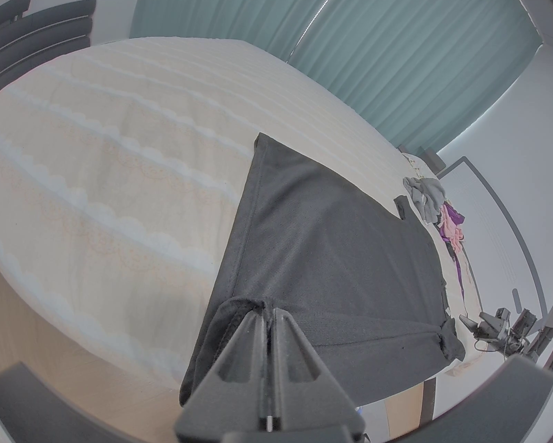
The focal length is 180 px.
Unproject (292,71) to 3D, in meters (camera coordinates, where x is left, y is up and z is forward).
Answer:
(-0.095, 0.816, 0.799)

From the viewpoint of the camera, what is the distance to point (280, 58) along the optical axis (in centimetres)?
114.3

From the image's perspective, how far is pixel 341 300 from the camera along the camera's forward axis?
0.173 m

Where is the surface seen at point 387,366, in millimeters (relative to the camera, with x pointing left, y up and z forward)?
(-138, -177, 160)

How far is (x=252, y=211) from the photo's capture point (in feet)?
0.569

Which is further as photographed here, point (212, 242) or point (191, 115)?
point (191, 115)

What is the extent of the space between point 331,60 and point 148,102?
161.4 centimetres

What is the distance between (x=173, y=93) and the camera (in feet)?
0.690

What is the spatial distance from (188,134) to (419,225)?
0.605 m

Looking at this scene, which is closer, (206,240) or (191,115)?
(206,240)

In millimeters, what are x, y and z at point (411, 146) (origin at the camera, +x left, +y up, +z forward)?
(-1419, 787, 1535)

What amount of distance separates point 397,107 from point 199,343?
79.00 inches

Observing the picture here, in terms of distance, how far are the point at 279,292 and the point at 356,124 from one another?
89.3 cm

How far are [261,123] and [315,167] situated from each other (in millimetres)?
119

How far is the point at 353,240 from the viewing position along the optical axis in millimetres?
233

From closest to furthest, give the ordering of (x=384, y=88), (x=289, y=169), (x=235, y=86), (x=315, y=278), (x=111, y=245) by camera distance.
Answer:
(x=111, y=245) < (x=315, y=278) < (x=289, y=169) < (x=235, y=86) < (x=384, y=88)

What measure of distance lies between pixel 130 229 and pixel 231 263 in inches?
3.27

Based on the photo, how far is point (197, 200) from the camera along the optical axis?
6.00 inches

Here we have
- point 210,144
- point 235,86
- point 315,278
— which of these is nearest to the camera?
point 315,278

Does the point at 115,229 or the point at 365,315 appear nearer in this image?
the point at 115,229

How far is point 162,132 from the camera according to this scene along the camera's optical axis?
16.7 cm

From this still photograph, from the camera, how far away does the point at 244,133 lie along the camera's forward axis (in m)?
0.242

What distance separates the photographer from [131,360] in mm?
79
